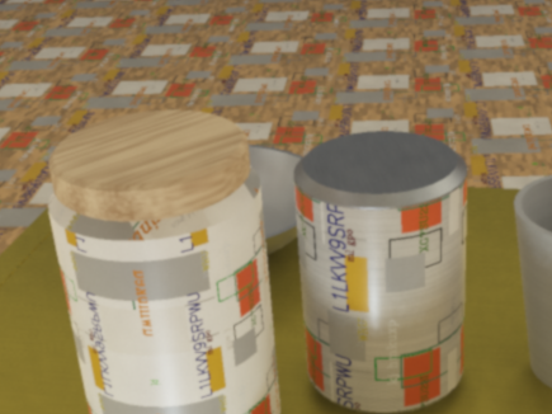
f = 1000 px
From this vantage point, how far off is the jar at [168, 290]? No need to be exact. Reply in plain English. From the lens, the jar at [168, 290] is about 37 cm away.
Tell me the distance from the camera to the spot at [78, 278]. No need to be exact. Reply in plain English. Looking through the camera, the spot at [78, 278] is about 38 cm away.
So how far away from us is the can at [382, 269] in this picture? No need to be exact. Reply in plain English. The estimated depth of the can at [382, 269] from the camera is 41 cm.
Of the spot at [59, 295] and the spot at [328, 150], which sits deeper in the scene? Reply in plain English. From the camera's viewpoint, the farther of the spot at [59, 295] and the spot at [328, 150] is the spot at [59, 295].
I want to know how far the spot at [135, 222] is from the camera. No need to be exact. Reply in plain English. The camera's distance to the spot at [135, 222] comes out to 36 cm.
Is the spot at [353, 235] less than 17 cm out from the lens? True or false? False.
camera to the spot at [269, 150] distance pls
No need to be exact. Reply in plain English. The range from the camera to the spot at [269, 150] is 64 cm.
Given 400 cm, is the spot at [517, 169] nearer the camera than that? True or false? True.
